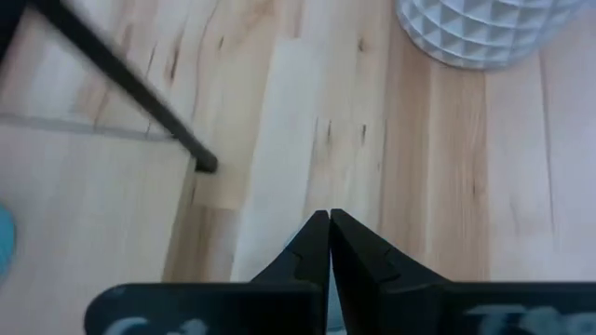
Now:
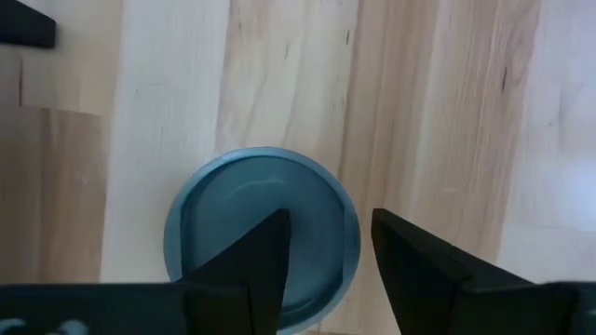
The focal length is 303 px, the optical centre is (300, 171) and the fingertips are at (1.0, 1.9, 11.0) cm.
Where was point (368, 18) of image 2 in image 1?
[389, 156]
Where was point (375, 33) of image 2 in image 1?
[394, 164]
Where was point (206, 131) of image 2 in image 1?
[296, 221]
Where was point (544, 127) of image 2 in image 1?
[504, 221]
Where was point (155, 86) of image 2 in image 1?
[267, 194]
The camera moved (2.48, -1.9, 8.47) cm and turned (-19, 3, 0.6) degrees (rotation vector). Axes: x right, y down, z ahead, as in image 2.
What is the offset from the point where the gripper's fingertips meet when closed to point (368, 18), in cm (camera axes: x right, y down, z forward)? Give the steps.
Same point in image 1: (389, 156)
Lens distortion: small, but the shift is too small to rely on once the turn is undone
Depth ≈ 12.4 cm
Right of the camera = (x - centre x) · depth / focal length = (368 - 300) · 12.4 / 303 = 2.8 cm
Down from the camera = (y - centre y) · depth / focal length = (18 - 171) · 12.4 / 303 = -6.3 cm
Offset = (right, down, depth) - fingertips = (2.8, -6.3, 12.4) - (1.0, 1.9, 11.0) = (1.8, -8.2, 1.4) cm
Between the fingers? no
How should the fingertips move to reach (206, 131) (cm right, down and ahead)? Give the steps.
Same point in image 1: (296, 221)
Lens distortion: small
Without the rotation = (296, 221) rotated by (19, -3, -0.6) degrees = (280, 120)
Shift in x = 280 - 206 = 74 px
Pixels from centre = 280 - 300 = -20 px
Depth = (focal length · move right - pixels from centre · move ahead) / shift = (303 · 2.48 - (-20) · 8.47) / 74 = (751.44 - (-169.4)) / 74 = 920.84 / 74 = 12.4 cm
Right of the camera = (x - centre x) · depth / focal length = (206 - 300) · 12.4 / 303 = -3.8 cm
Down from the camera = (y - centre y) · depth / focal length = (131 - 171) · 12.4 / 303 = -1.6 cm
Offset = (right, down, depth) - fingertips = (-3.8, -1.6, 12.4) - (1.0, 1.9, 11.0) = (-4.8, -3.5, 1.4) cm
Between the fingers? no
